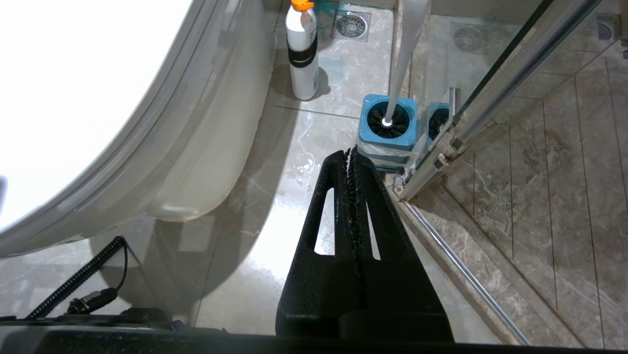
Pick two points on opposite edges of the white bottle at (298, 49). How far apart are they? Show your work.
Actual size ≈ 5.8 cm
Edges: (288, 50), (316, 49)
Size in the image = sqrt((316 - 288)^2 + (50 - 49)^2) = 28 px
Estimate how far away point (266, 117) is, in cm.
76.2
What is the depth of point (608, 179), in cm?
66.9
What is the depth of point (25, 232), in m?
0.302
